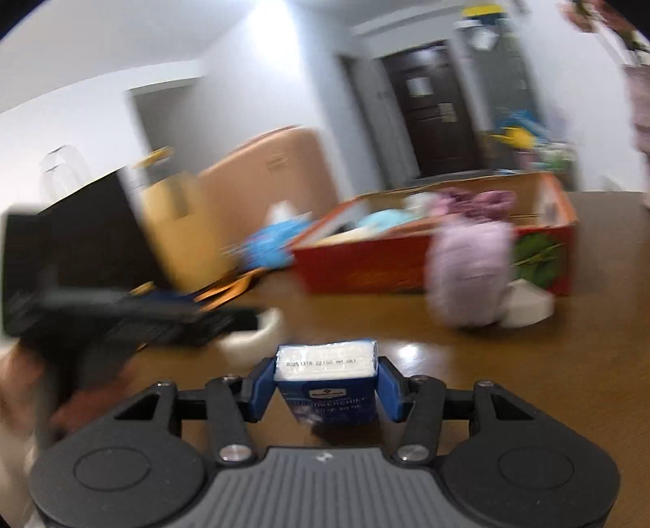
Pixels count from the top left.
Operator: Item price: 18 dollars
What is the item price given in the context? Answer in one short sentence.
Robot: The item price is 18 dollars.
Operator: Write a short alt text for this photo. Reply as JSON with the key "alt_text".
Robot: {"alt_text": "A robot gripper holding a small item above a cluttered tabletop in a white-walled room"}
Operator: What depth does the camera see the small blue tissue pack near [325, 386] at (inches)? Round it.
Robot: around 5 inches
Operator: Calculate the distance from the brown table near [528, 366] to the small blue tissue pack near [325, 386]. Measure in inches. Round it.
Robot: around 6 inches
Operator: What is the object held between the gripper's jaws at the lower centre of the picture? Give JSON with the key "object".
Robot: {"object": "small blue-and-white pack"}
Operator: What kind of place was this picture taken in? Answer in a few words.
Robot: An indoor room with white walls
